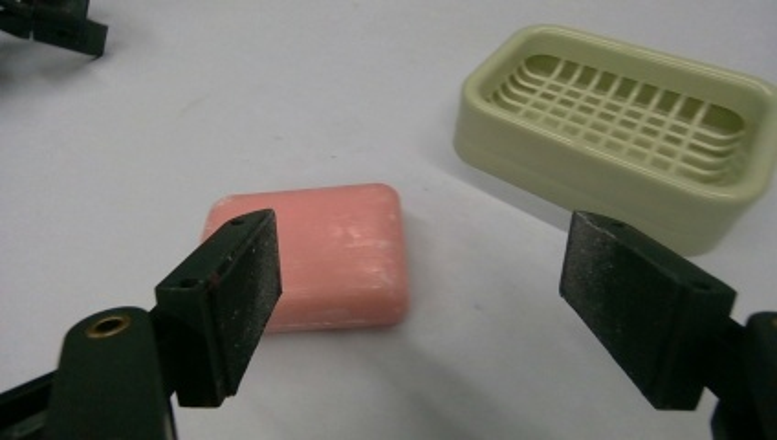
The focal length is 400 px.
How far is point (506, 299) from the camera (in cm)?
15.4
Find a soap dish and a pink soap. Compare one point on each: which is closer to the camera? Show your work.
Soap dish: pixel (623, 129), depth ≈ 18.3 cm
Pink soap: pixel (341, 242), depth ≈ 14.5 cm
Compare the depths: 14.5 < 18.3
Closer: pink soap
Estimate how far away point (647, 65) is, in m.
0.189
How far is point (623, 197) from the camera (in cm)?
15.5
